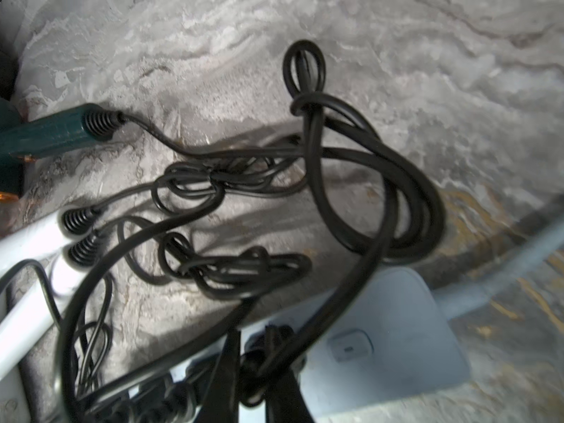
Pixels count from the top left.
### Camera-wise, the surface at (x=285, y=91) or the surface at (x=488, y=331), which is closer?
The surface at (x=488, y=331).

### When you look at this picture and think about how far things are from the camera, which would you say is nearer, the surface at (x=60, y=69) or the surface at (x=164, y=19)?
The surface at (x=164, y=19).

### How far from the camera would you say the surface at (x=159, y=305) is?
6.6 inches.

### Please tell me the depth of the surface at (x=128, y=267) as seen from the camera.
7.1 inches.

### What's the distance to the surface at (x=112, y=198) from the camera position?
7.3 inches.

